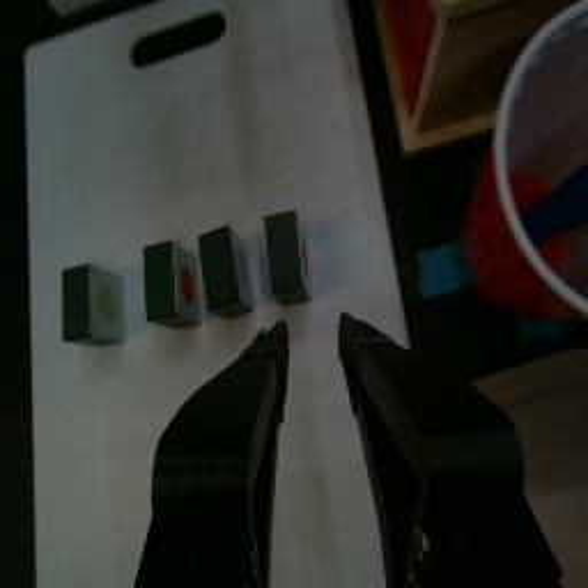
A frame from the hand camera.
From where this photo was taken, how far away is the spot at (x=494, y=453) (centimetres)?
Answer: Close to 7.1 centimetres.
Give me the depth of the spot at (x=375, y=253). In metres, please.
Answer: Depth: 0.240 metres.
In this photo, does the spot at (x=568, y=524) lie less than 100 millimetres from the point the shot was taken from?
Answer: No.
